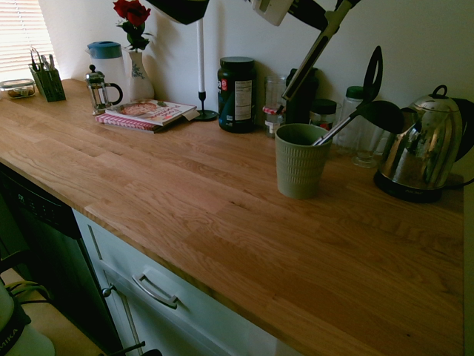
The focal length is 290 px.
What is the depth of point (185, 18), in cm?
48.4
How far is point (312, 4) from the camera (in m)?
0.537
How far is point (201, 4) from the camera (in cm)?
48.0
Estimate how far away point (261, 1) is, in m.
0.585
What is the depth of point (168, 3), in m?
0.457
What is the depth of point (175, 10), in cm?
46.8
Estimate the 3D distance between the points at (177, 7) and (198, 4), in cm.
3.6
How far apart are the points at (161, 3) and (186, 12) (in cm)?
4.0
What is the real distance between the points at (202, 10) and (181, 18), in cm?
3.9
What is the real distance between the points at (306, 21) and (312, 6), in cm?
3.4
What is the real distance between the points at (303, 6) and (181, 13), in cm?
22.6
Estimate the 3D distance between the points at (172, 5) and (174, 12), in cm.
1.1
